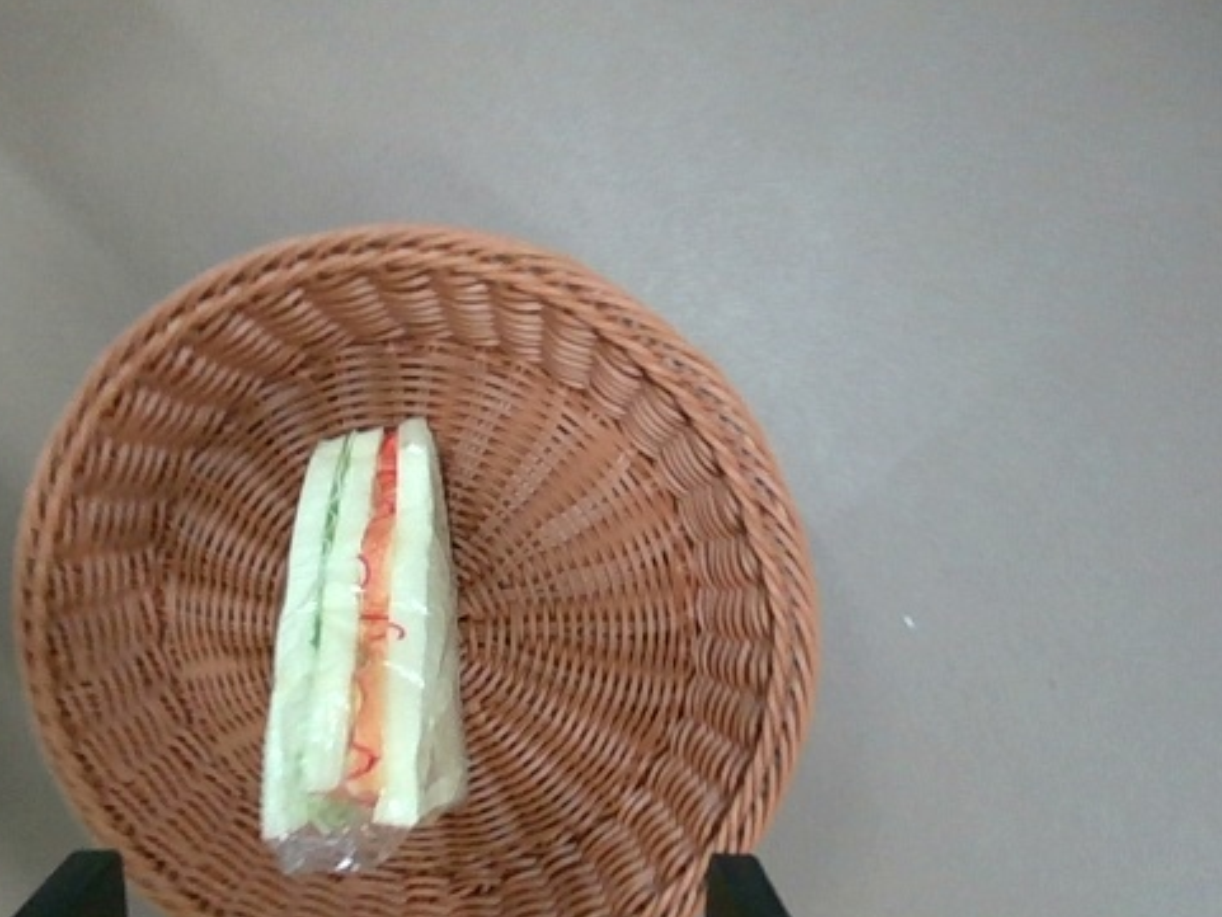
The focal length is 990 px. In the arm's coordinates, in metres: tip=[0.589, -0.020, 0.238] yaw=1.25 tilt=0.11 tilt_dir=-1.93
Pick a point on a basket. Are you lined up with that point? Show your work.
Basket: at (633, 577)
Going straight down, the gripper lands at: (525, 593)
Gap right in the picture ≈ 0.041 m
Gap up in the picture ≈ 0.006 m
Picture right, in the arm's axes = (cos(yaw), sin(yaw)) = (cos(1.25), sin(1.25)) = (0.315, 0.949)
Picture up, in the arm's axes = (-sin(yaw), cos(yaw)) = (-0.949, 0.315)
Move = gap right × picture right + gap up × picture up = 0.041 × (0.315, 0.949) + 0.006 × (-0.949, 0.315) = (0.007, 0.041) m
Target = tip + move = (0.589, -0.020) + (0.007, 0.041) = (0.596, 0.021) m
Distance to move = √(0.007² + 0.041²) = 0.042 m
Lined up (within 0.02 m)? 0.042 ≥ 0.02, so no
